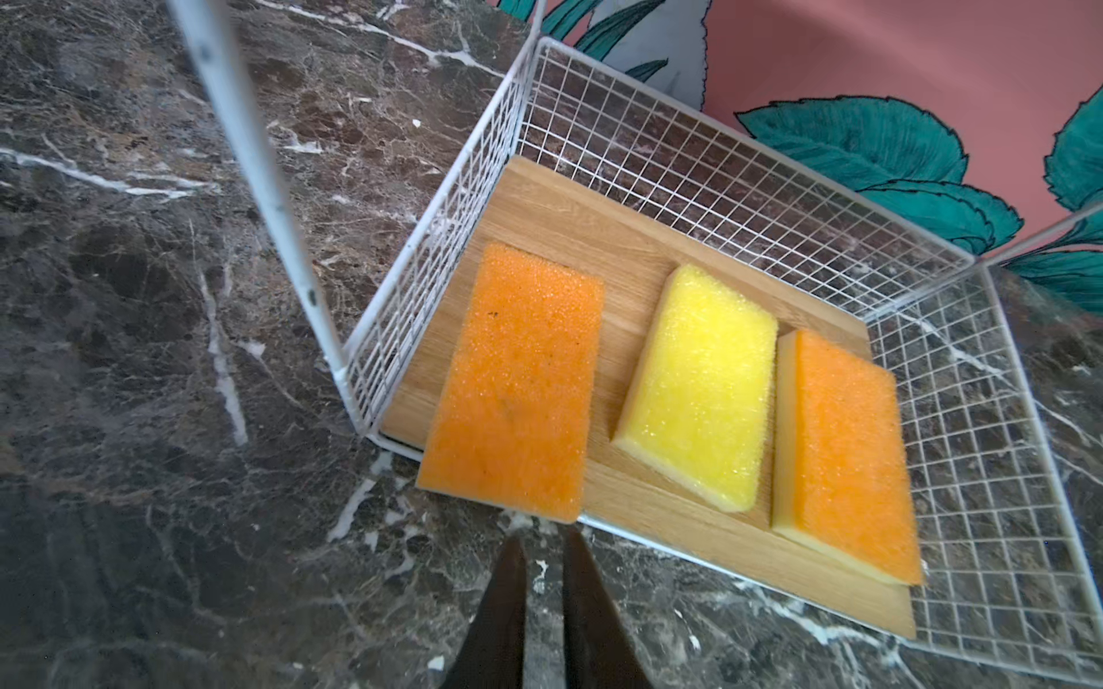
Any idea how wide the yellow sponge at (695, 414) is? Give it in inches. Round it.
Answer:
around 3 in
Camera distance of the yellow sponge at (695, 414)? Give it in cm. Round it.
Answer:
around 20 cm
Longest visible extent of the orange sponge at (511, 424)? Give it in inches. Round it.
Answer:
around 5 in
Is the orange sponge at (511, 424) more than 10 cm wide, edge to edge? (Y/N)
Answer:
N
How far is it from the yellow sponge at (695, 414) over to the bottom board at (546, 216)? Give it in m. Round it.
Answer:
around 0.14 m
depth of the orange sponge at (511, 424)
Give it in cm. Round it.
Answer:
around 17 cm
